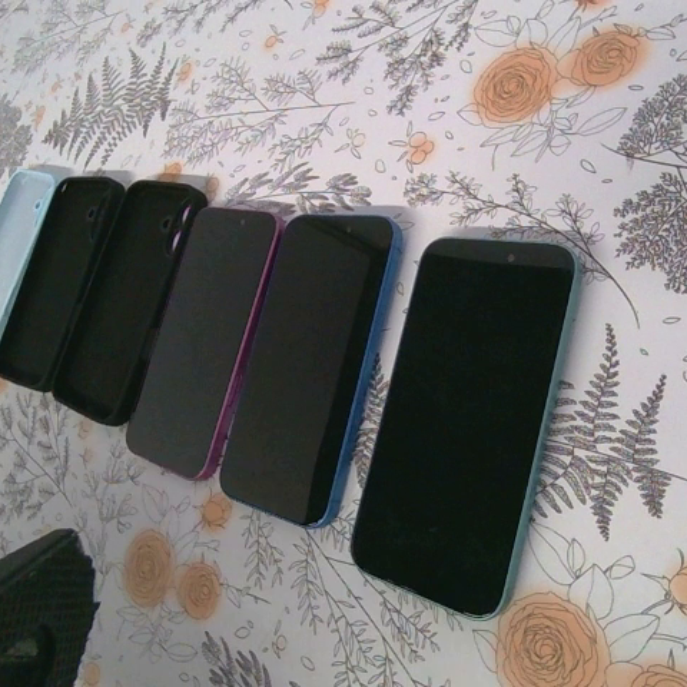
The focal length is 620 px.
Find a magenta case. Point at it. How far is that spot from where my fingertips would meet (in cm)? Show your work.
Where the fingertips would meet: pixel (401, 567), depth ≈ 9.5 cm
Magenta case: pixel (202, 338), depth ≈ 33.4 cm
Forward = object depth - fingertip depth = 33.4 - 9.5 = 23.9 cm
Right of the fingertips ≈ -10.3 cm
Down from the fingertips ≈ -4.0 cm
Straight-line distance = √(forward² + right² + down²) = √(23.9² + (-10.3)² + (-4.0)²) = 26.3 cm
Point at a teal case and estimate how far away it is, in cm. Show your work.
Pixel: (467, 415)
Opposite edges: (424, 597), (509, 240)
Span in pixels = √((509 - 424)² + (597 - 240)²) = 367 px
Physical span ≈ 14.6 cm
Distance from the camera = focal length · physical span / span in pixels = 620 · 14.6 / 367 = 24.7 cm
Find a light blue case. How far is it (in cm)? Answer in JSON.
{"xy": [0, 265], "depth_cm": 48.1}
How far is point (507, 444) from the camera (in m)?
0.234
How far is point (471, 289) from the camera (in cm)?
25.6
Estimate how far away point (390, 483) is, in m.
0.256
